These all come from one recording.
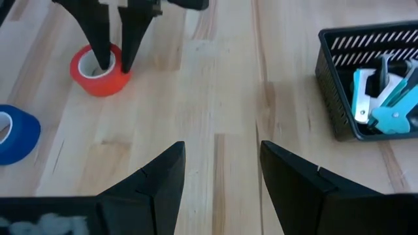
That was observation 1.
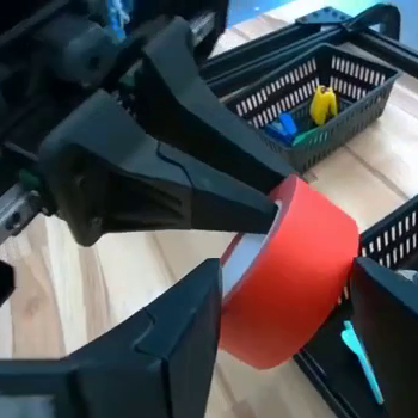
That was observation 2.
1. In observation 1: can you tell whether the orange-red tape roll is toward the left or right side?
Left.
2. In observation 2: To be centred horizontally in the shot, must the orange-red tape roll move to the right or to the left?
Left.
